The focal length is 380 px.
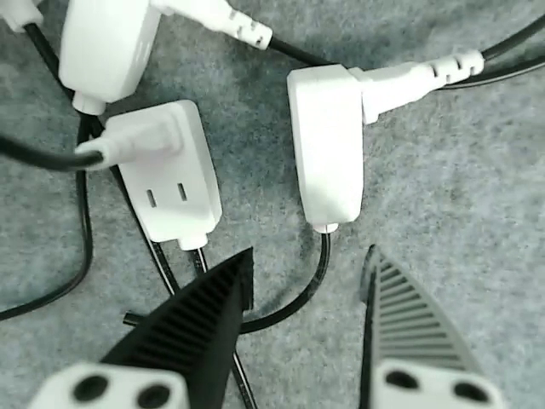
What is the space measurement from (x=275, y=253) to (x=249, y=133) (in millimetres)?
52

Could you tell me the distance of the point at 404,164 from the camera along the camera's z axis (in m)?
0.148

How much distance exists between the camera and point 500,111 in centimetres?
13.9

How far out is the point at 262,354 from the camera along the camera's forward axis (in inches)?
7.16

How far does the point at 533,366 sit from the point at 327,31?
171 mm

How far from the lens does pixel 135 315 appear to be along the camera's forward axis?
0.179 m

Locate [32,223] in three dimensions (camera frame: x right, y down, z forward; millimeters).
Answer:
(-103, 7, 167)

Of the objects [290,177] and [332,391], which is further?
[332,391]

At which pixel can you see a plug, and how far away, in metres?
(140, 137), 0.112 metres

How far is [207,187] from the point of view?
138mm

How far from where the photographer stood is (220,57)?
0.459 ft

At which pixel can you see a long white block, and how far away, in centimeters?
(325, 145), 11.6 centimeters

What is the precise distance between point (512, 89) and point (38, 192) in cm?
18.8

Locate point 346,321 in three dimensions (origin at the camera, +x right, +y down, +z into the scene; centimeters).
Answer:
(3.4, 5.1, 17.2)

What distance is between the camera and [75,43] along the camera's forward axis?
11.3 centimetres

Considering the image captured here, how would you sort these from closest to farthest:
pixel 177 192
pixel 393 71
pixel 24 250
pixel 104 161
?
pixel 104 161 → pixel 393 71 → pixel 177 192 → pixel 24 250

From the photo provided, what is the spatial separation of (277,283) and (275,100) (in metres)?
0.078

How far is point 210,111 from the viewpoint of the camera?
14.6 cm
